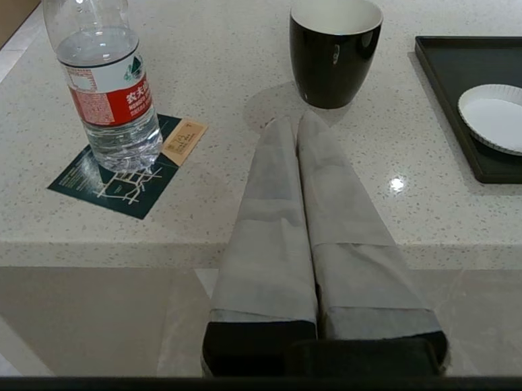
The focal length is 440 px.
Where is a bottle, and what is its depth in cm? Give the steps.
Location: (93, 38)
Endpoints: (56, 55), (134, 32)
Span in pixels = sqrt((134 - 56)^2 + (55 - 32)^2) = 81 px
True span: about 5.7 cm
Depth = focal length * true span / span in pixels = 440 * 5.7 / 81 = 31.0 cm
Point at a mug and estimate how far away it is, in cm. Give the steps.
Location: (336, 19)
Endpoints: (290, 49), (373, 53)
Span in pixels = sqrt((373 - 290)^2 + (53 - 49)^2) = 83 px
True span: about 8.0 cm
Depth = focal length * true span / span in pixels = 440 * 8.0 / 83 = 42.4 cm
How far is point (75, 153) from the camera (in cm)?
41.6
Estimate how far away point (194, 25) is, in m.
0.61
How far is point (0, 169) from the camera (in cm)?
40.1
